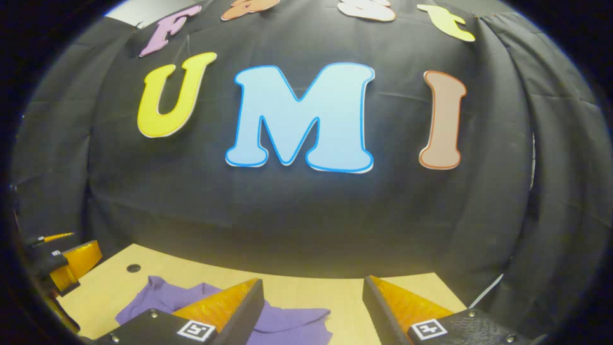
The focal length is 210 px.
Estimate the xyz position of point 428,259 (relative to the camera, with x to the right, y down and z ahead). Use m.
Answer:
(0.382, 0.299, 0.499)

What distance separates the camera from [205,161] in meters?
0.48

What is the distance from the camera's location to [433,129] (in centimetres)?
43.1

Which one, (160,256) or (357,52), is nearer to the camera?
(357,52)

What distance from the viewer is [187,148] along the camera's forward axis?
477 mm

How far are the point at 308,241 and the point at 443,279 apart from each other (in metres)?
0.51

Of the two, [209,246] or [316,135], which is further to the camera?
[209,246]

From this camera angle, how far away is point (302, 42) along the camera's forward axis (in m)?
0.43

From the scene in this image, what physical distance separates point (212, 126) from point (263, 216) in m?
0.29

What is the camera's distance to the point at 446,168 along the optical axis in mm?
450

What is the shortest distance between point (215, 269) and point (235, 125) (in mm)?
470

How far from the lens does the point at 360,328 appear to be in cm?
30.8

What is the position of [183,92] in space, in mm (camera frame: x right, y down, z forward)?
(-346, -266, 459)

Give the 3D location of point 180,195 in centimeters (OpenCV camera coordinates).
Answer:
(-35.7, 6.3, 49.2)

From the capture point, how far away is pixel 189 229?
50.4cm

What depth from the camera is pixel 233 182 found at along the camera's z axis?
1.564 feet

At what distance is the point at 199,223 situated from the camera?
49.9 centimetres

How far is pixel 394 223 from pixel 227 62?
0.67 m

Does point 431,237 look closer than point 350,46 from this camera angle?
No

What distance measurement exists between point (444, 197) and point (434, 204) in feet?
0.12

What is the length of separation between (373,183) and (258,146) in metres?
0.28
